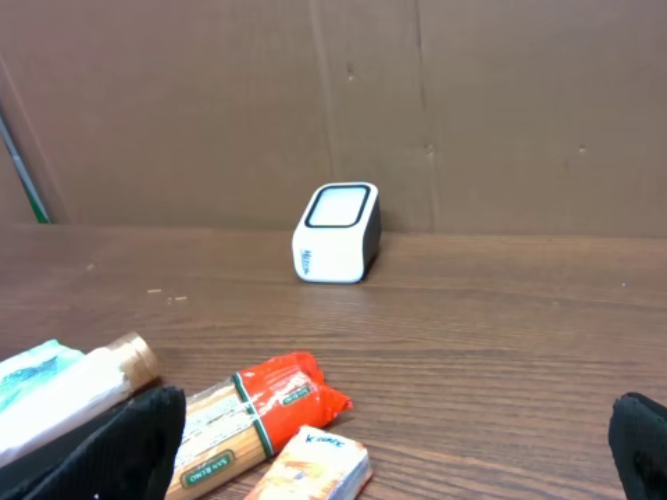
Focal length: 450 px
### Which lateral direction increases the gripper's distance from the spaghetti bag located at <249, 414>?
Right

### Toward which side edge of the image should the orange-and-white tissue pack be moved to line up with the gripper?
Right

